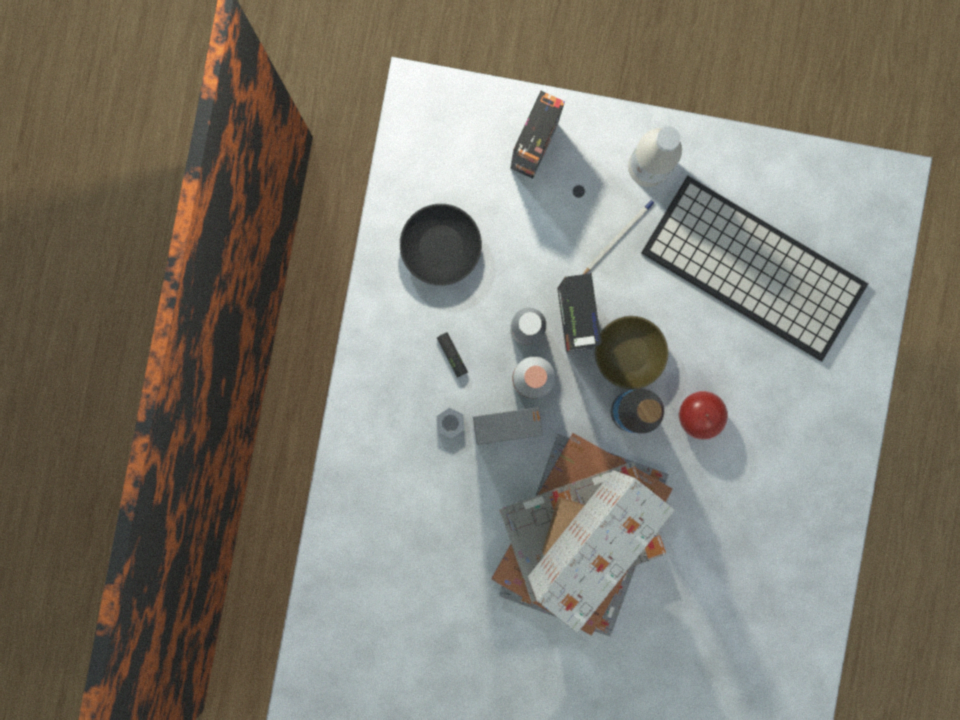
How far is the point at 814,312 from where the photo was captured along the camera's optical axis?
2.263 meters

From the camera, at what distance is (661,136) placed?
205.2 centimetres

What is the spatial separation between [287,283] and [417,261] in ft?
3.236

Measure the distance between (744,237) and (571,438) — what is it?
37.8 cm

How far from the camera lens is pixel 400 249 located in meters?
2.240

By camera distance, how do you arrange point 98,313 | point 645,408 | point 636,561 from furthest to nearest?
point 98,313, point 636,561, point 645,408

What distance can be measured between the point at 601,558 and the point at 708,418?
41.9cm

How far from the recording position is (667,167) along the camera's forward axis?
2.134m

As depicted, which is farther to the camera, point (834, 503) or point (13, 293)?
point (13, 293)

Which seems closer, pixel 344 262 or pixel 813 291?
pixel 813 291

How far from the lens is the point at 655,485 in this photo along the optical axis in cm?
223.7

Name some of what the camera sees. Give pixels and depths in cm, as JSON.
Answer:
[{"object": "box", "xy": [598, 548], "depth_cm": 185.7}, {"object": "battery", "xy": [452, 354], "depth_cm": 225.3}]

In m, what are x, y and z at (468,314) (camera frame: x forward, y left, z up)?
(2.273, 0.016, 0.065)

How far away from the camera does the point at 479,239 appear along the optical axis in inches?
88.24

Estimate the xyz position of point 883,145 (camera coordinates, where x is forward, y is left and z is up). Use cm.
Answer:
(322.4, -81.8, 43.5)

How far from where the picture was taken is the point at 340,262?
3208 mm

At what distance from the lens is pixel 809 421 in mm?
2271

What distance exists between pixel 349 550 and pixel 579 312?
1.607 feet
